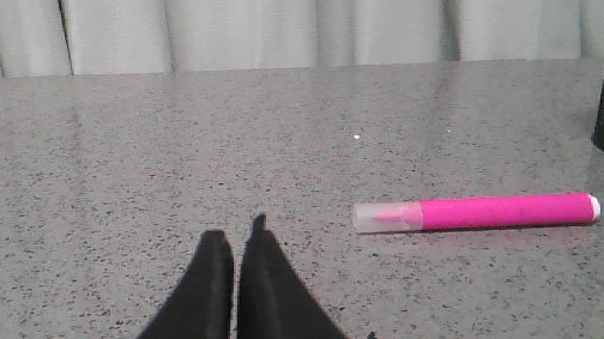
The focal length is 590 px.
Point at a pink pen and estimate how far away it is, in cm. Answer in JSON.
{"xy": [579, 206], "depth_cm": 31.7}
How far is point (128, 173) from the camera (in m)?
0.40
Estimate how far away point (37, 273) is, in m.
0.29
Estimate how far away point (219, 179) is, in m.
0.39
